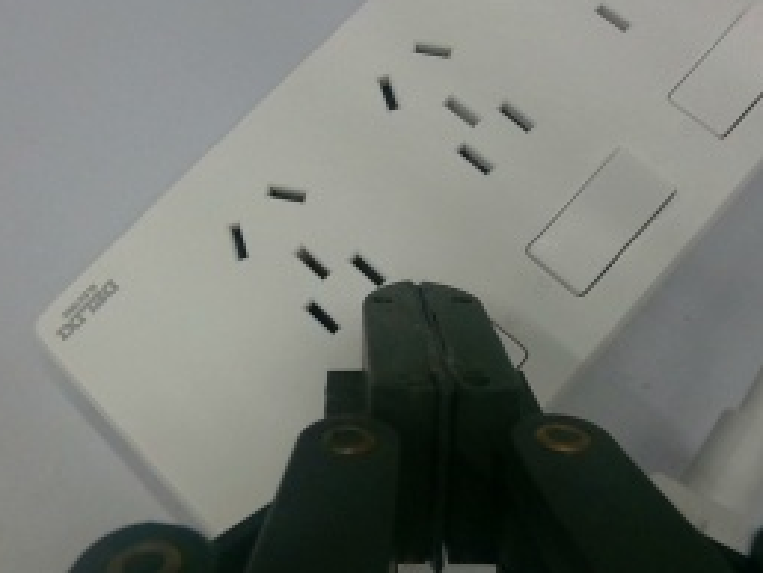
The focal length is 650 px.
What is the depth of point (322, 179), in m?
0.130
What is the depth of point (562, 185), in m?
0.126
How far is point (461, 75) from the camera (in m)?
0.134
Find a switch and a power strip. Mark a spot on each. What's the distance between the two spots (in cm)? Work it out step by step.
Switch: pixel (624, 197), depth ≈ 12.4 cm
Power strip: pixel (509, 141), depth ≈ 12.9 cm
Offset across the image ≈ 2.4 cm
Depth offset = 12.9 − 12.4 = 0.5 cm
Straight-line distance = √(offset across the image² + depth offset²) = √(2.4² + 0.5²) = 2.5 cm
